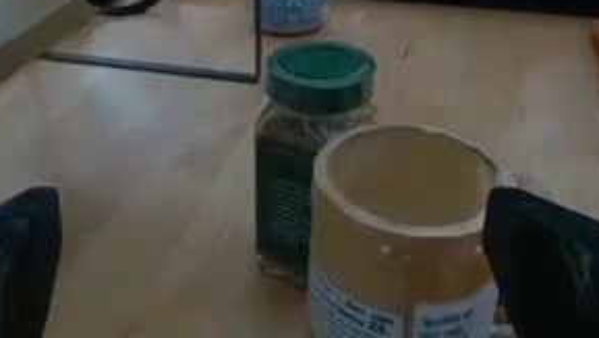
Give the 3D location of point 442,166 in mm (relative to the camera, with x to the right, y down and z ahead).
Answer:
(45, -1, 223)

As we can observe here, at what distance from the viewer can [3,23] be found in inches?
8.44

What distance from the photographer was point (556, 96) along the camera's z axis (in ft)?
1.628

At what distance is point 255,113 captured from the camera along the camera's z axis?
469 millimetres

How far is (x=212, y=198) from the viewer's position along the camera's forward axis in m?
0.385

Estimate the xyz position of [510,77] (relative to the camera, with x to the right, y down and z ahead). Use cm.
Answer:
(15.5, -6.9, 51.8)

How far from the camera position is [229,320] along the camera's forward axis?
0.311 metres

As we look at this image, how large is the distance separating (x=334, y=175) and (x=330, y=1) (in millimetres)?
472

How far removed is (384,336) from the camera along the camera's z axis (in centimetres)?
20.7

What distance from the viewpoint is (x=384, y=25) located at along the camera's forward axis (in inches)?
23.76

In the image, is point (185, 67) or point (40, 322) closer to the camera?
point (40, 322)

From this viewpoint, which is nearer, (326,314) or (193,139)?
(326,314)

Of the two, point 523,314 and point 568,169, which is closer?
point 523,314

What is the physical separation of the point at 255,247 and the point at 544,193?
6.56 inches

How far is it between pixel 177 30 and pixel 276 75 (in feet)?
1.140

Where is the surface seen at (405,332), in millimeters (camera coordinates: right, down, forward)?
(30, 47, 204)

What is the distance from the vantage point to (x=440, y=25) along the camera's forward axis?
60.3cm

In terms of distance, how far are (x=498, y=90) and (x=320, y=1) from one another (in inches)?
6.93

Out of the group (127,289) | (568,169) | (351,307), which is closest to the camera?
(351,307)

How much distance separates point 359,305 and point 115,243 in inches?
7.27

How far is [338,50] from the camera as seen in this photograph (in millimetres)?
289

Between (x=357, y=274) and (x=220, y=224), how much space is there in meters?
0.175

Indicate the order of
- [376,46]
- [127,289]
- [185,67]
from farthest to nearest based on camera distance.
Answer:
1. [376,46]
2. [185,67]
3. [127,289]
